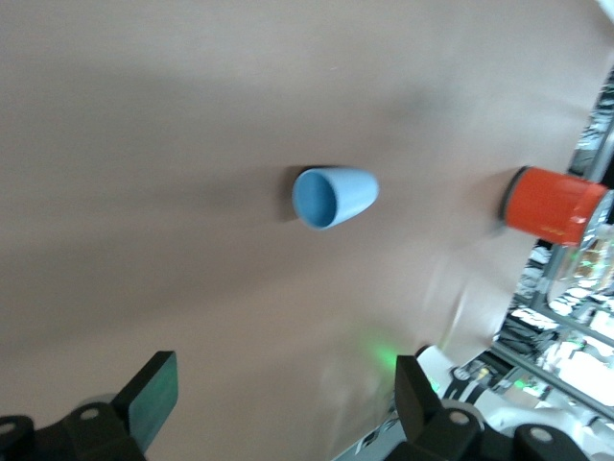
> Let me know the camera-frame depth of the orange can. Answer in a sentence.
The camera is 91.7 cm from the orange can.
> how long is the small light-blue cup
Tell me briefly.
Somewhere around 11.8 cm.
